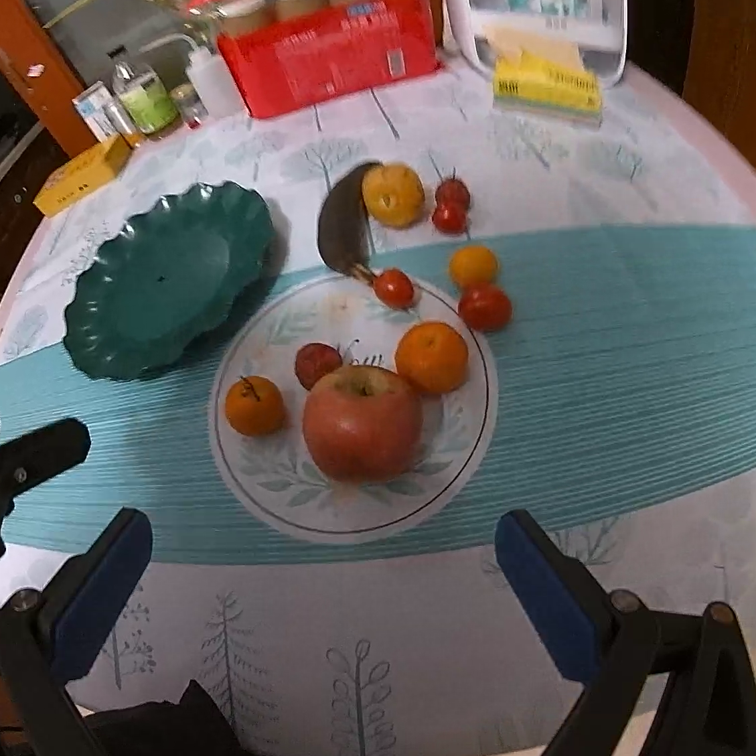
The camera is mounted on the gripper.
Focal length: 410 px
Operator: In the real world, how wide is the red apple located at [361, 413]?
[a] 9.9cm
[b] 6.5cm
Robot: b
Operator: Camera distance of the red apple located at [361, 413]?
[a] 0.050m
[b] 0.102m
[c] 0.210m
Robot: c
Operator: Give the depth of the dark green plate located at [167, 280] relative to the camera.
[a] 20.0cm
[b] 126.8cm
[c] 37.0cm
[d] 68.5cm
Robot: c
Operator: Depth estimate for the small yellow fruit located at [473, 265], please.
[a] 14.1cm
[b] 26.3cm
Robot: b
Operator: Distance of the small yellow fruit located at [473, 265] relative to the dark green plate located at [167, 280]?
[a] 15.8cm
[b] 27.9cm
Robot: b
